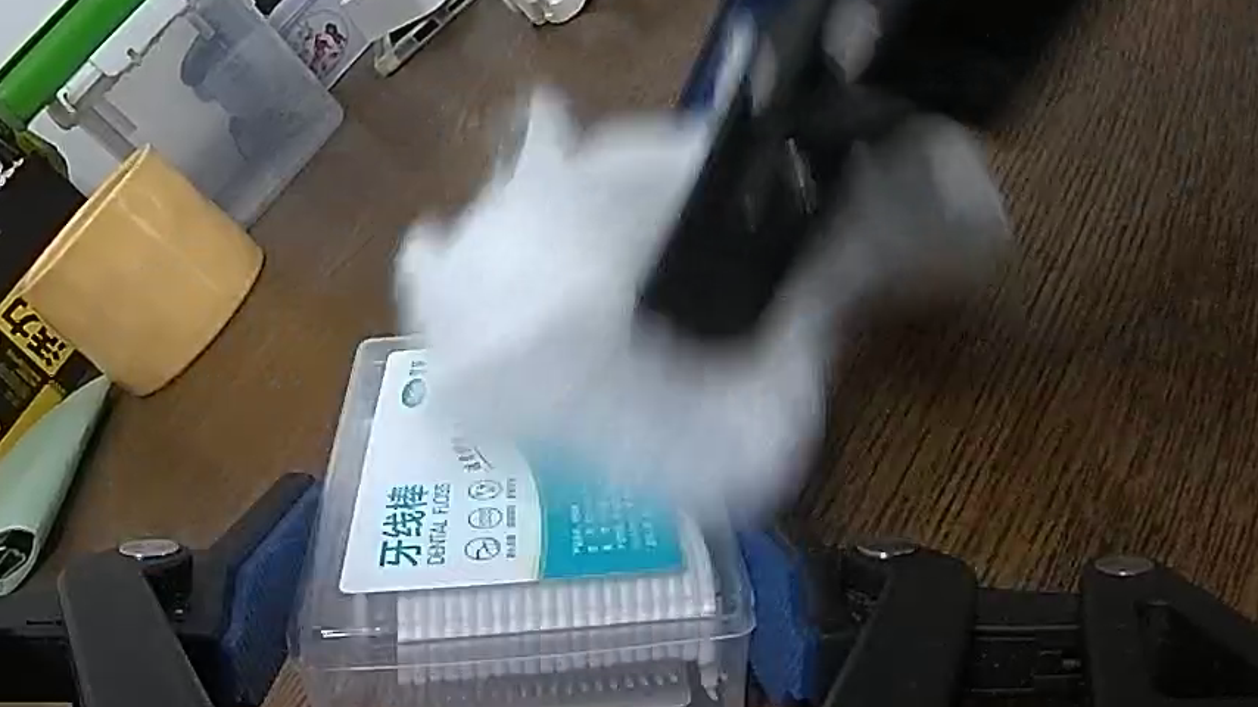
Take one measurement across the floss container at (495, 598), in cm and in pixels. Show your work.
Real size ≈ 5.4 cm
Edges: (313, 547), (737, 547)
Size in pixels = 737 − 313 = 424 px
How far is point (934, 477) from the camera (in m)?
0.152
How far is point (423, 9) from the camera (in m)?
0.592
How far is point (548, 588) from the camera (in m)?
0.128
